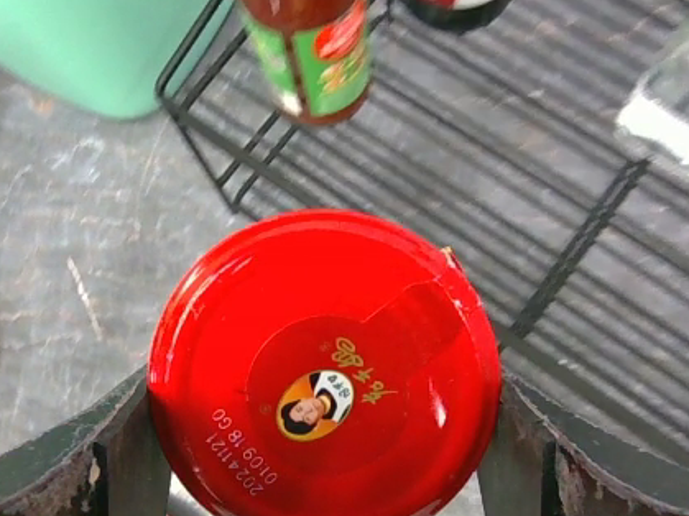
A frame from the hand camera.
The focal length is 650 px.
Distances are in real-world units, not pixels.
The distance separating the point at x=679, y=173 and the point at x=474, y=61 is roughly 8.8 in.
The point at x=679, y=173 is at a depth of 12.5 in.
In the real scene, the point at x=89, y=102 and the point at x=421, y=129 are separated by 9.8 in, point to point.
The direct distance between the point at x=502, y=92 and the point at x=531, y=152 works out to 2.1 in.
